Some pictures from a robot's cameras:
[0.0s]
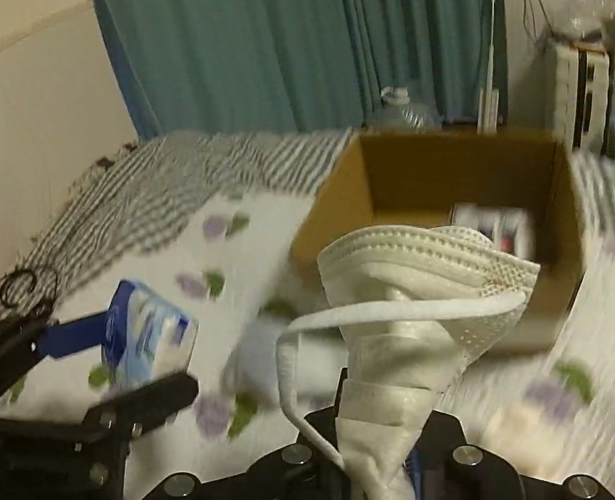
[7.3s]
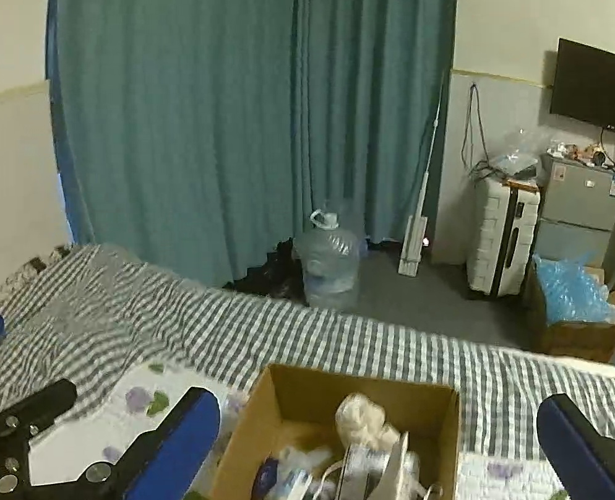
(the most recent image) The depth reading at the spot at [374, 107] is 2083 millimetres.
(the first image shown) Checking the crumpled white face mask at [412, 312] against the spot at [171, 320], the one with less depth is the crumpled white face mask at [412, 312].
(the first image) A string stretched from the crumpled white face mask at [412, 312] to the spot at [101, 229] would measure 748 millimetres.
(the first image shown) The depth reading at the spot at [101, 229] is 682 millimetres.
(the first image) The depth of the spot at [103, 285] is 395 millimetres.
